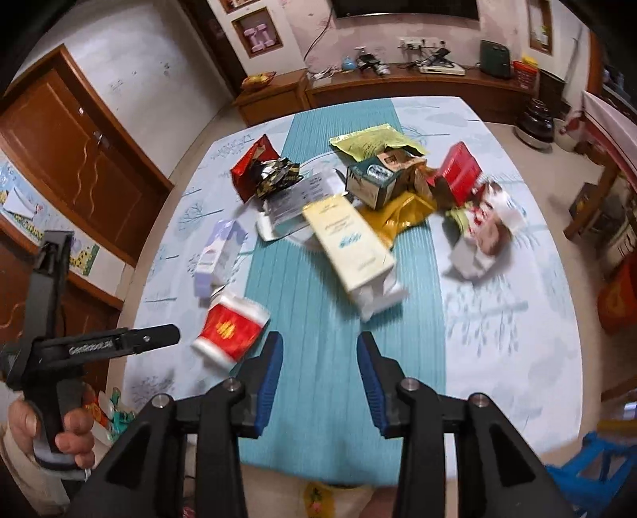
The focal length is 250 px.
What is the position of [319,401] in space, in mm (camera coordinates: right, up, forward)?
(0, -121, 210)

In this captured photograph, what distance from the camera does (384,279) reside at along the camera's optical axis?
214 millimetres

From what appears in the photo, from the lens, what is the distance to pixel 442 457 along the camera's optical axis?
0.044m

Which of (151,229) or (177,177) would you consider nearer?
(151,229)

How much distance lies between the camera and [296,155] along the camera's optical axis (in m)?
0.396

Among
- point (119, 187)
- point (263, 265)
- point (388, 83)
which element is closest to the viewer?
point (263, 265)

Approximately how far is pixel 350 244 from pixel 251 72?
6.369 feet

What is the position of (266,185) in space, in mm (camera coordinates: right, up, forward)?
(-73, 122, 311)

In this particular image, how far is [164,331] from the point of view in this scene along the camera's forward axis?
165 millimetres

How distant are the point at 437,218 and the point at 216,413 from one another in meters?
0.287

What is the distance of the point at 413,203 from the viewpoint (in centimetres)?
25.1

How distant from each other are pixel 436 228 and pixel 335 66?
6.225ft

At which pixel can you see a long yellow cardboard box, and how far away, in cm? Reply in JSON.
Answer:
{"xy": [348, 249], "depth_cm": 22.9}

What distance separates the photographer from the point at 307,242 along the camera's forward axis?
29.8 cm

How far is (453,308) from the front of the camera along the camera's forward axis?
214 mm

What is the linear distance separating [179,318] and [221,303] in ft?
0.352

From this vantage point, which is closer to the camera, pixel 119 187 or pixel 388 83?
pixel 388 83

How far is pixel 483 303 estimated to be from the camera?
0.205 metres
